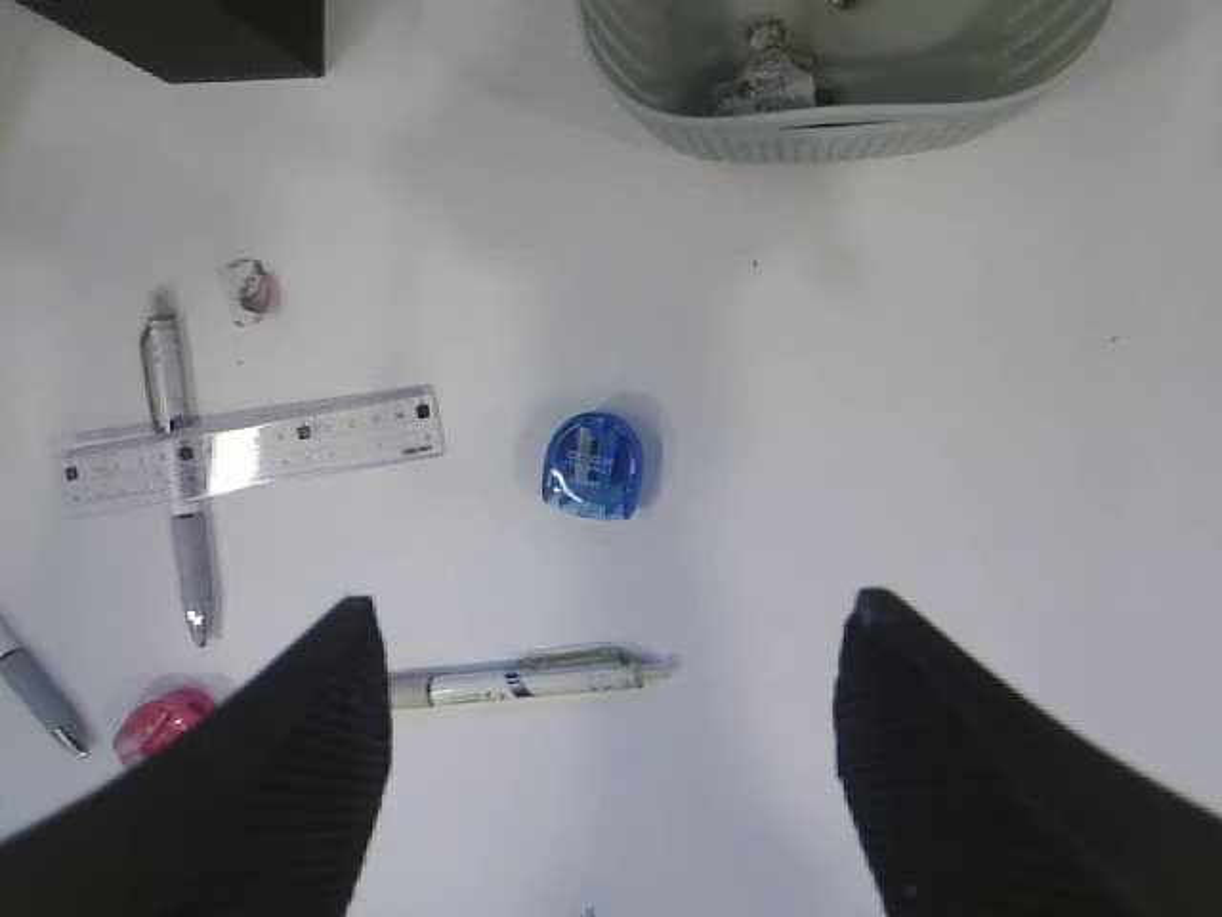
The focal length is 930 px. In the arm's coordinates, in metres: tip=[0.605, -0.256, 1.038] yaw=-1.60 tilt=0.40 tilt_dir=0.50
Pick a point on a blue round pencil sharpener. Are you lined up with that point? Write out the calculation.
Blue round pencil sharpener: at (594, 465)
Where the gripper would land: (728, 437)
Error right in the image ≈ -0.049 m
Error up in the image ≈ -0.008 m
Image right, in the arm's axes = (cos(yaw), sin(yaw)) = (cos(-1.60), sin(-1.60)) = (-0.029, -1.000)
Image up, in the arm's axes = (-sin(yaw), cos(yaw)) = (1.000, -0.029)
Move = error right × image right + error up × image up = -0.049 × (-0.029, -1.000) + (-0.008) × (1.000, -0.029) = (-0.007, 0.049) m
Target = tip + move = (0.605, -0.256) + (-0.007, 0.049) = (0.598, -0.207) m
Distance to move = √((-0.007)² + 0.049²) = 0.049 m
Lined up (within 0.02 m)? 0.049 ≥ 0.02, so no
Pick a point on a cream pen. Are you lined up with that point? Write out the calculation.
Cream pen: at (531, 677)
Where the gripper would land: (728, 437)
Error right in the image ≈ -0.074 m
Error up in the image ≈ -0.092 m
Image right, in the arm's axes = (cos(yaw), sin(yaw)) = (cos(-1.60), sin(-1.60)) = (-0.029, -1.000)
Image up, in the arm's axes = (-sin(yaw), cos(yaw)) = (1.000, -0.029)
Move = error right × image right + error up × image up = -0.074 × (-0.029, -1.000) + (-0.092) × (1.000, -0.029) = (-0.090, 0.077) m
Target = tip + move = (0.605, -0.256) + (-0.090, 0.077) = (0.515, -0.179) m
Distance to move = √((-0.090)² + 0.077²) = 0.118 m
Lined up (within 0.02 m)? 0.118 ≥ 0.02, so no
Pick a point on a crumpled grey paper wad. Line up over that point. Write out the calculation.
Crumpled grey paper wad: at (768, 71)
Where the gripper would land: (728, 437)
Error right in the image ≈ 0.013 m
Error up in the image ≈ 0.133 m
Image right, in the arm's axes = (cos(yaw), sin(yaw)) = (cos(-1.60), sin(-1.60)) = (-0.029, -1.000)
Image up, in the arm's axes = (-sin(yaw), cos(yaw)) = (1.000, -0.029)
Move = error right × image right + error up × image up = 0.013 × (-0.029, -1.000) + 0.133 × (1.000, -0.029) = (0.133, -0.017) m
Target = tip + move = (0.605, -0.256) + (0.133, -0.017) = (0.738, -0.273) m
Distance to move = √(0.133² + (-0.017)²) = 0.134 m
Lined up to begin with (within 0.02 m)? 0.134 ≥ 0.02, so no
